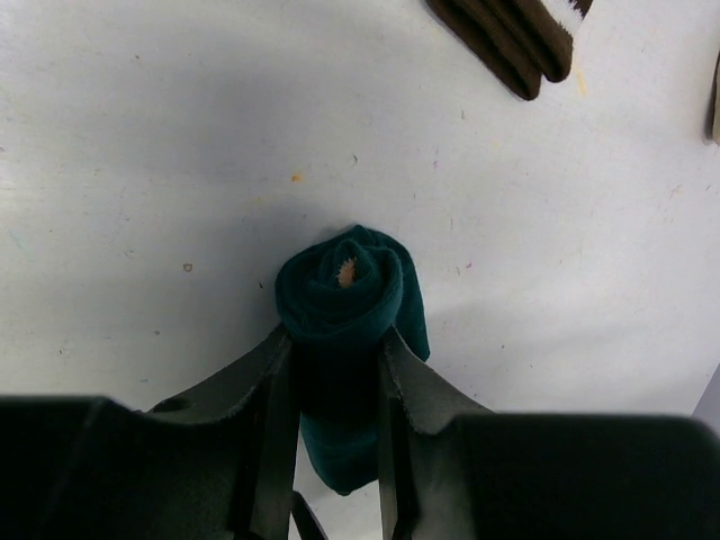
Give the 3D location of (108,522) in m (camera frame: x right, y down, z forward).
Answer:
(-0.021, 0.021, 0.037)

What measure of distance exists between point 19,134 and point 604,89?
0.227 m

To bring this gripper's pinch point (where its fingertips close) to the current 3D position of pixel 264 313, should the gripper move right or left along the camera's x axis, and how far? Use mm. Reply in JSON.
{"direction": "left", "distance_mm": 27}

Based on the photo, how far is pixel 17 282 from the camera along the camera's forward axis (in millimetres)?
111

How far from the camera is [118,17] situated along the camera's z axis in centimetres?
10.2

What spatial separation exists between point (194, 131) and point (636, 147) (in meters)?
0.233

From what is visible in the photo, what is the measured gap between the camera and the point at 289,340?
0.121m

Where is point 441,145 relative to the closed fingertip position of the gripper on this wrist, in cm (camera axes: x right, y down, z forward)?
(3.7, -6.6, 1.8)

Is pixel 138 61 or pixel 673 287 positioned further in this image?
pixel 673 287

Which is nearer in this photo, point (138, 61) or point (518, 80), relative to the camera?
point (138, 61)

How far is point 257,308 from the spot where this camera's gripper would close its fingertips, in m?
0.030

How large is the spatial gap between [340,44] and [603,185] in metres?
0.174

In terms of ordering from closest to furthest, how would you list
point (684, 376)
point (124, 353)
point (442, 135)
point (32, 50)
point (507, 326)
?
point (32, 50) < point (124, 353) < point (442, 135) < point (507, 326) < point (684, 376)

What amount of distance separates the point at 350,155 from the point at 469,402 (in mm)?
96

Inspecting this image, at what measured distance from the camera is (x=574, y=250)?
245mm

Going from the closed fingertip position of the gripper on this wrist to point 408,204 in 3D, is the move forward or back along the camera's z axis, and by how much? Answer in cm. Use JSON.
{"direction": "forward", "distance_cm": 2.0}

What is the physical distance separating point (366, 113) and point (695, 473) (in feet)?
0.439

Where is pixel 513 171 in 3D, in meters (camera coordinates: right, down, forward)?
(0.069, -0.045, 0.194)

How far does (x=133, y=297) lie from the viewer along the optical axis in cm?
12.8

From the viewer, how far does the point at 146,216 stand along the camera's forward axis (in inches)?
4.79

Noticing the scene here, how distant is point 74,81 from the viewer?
0.102 m

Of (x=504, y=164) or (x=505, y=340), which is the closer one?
(x=504, y=164)

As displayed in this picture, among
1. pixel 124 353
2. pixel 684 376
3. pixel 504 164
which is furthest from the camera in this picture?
pixel 684 376

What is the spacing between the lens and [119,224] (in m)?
0.119

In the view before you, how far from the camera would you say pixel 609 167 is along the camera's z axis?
232mm

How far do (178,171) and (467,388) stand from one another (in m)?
0.186

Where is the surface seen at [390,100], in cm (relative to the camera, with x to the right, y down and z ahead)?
(1.1, -5.8, 14.8)
